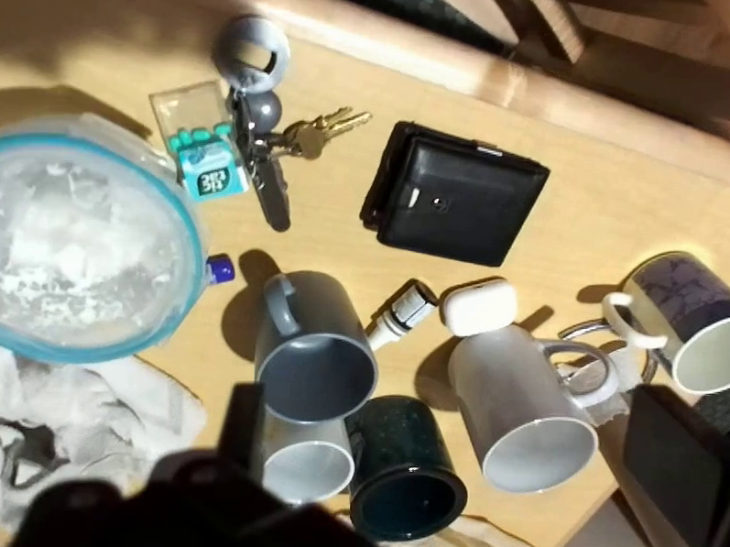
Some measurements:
Question: Across, is the blue mug at <408, 467> bigger than 70 millimetres? Answer yes or no.
Answer: yes

Question: Length of the blue mug at <408, 467> (millimetres)? Digits only.
Answer: 132

Question: how far away is the lidded bowl at <59, 247> from the camera in this shot
Use millimetres. Digits only.
Answer: 396

Question: how far away is the blue mug at <408, 467> from the camera in this shot
Use millimetres. Digits only.
Answer: 562

